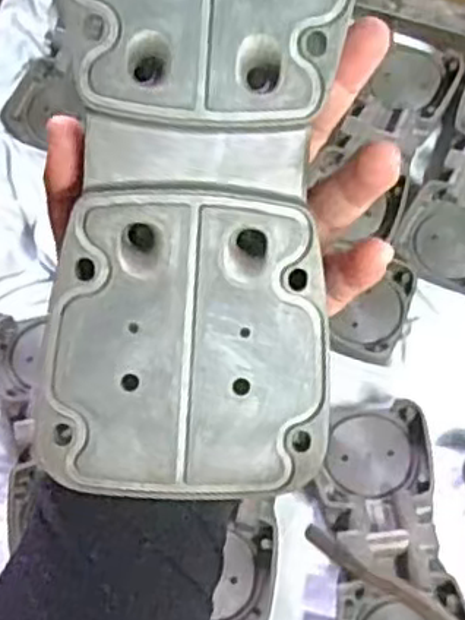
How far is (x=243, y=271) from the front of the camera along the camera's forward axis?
303 mm

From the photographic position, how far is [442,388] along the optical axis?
797 millimetres

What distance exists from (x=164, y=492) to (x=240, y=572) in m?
0.41

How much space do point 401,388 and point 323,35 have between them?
1.806ft

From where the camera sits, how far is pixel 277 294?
303mm

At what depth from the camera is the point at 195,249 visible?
29.9 cm

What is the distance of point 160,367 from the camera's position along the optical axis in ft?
1.00

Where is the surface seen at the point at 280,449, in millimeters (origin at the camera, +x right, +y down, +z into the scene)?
(17, 49, 315)

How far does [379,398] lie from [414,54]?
37.2 centimetres

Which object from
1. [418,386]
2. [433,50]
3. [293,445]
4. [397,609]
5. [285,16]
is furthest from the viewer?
[433,50]

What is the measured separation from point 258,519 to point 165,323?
17.52 inches

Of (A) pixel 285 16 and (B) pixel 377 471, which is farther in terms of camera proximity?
(B) pixel 377 471

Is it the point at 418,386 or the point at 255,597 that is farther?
the point at 418,386

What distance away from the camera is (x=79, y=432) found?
1.009 feet

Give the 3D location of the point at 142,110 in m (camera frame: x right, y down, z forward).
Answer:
(-0.029, -0.065, 0.289)

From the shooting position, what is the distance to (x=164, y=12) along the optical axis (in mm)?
281

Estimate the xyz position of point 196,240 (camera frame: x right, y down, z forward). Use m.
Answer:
(-0.012, -0.023, 0.298)

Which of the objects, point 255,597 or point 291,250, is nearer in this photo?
point 291,250

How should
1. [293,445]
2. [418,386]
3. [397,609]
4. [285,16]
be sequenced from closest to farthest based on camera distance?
1. [285,16]
2. [293,445]
3. [397,609]
4. [418,386]

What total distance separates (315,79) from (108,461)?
0.484ft

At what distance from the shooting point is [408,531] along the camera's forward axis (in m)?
0.69

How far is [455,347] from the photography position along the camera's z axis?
808 millimetres

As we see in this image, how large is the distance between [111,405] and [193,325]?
1.56 inches
